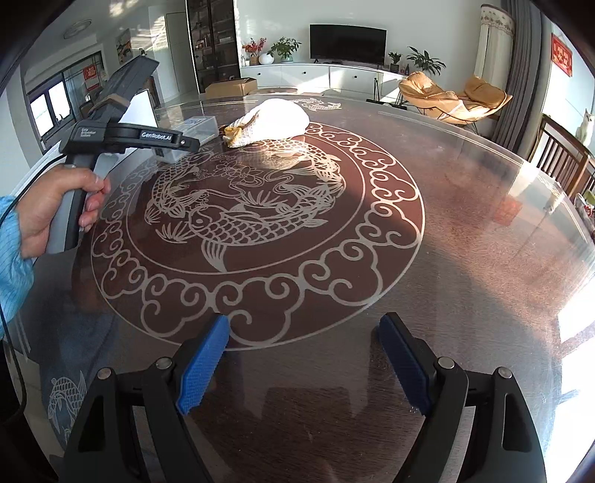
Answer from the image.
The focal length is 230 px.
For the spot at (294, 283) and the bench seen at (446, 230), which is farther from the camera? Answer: bench seen at (446, 230)
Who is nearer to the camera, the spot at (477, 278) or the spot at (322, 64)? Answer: spot at (477, 278)
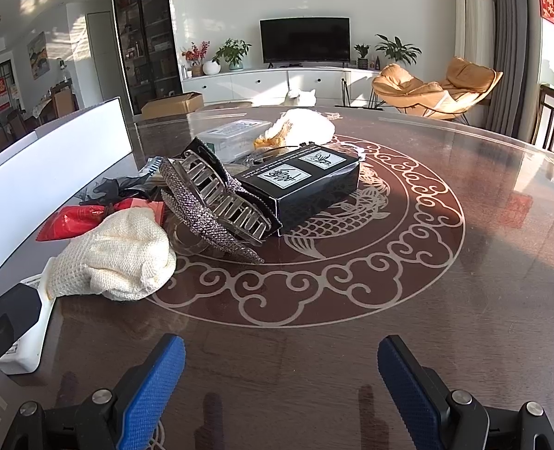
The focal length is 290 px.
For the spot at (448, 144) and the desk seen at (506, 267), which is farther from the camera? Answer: spot at (448, 144)
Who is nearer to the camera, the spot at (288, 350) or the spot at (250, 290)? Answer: spot at (288, 350)
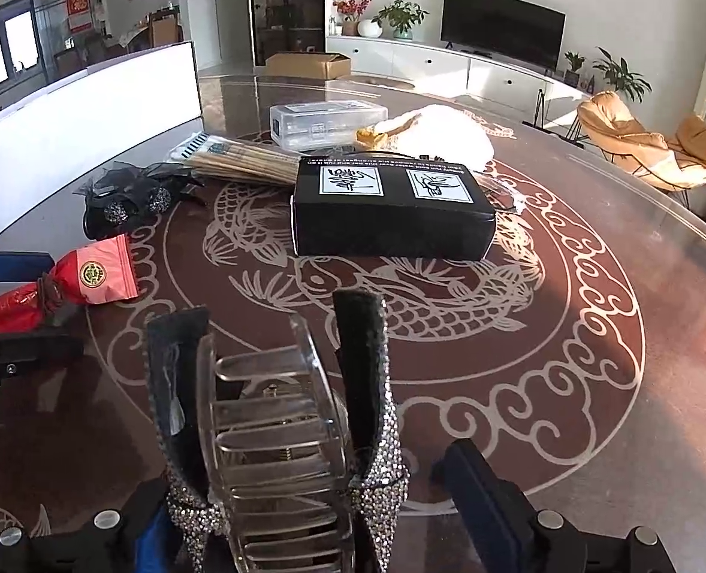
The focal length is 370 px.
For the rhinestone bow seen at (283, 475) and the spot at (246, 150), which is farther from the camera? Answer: spot at (246, 150)
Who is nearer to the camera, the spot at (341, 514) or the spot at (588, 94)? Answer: spot at (341, 514)
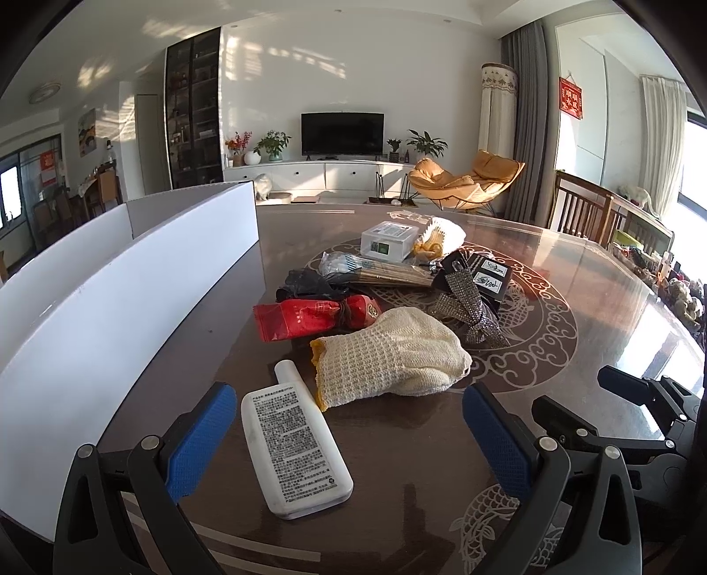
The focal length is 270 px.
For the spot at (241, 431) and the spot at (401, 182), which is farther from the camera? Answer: spot at (401, 182)
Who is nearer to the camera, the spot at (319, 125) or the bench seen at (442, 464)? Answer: bench seen at (442, 464)
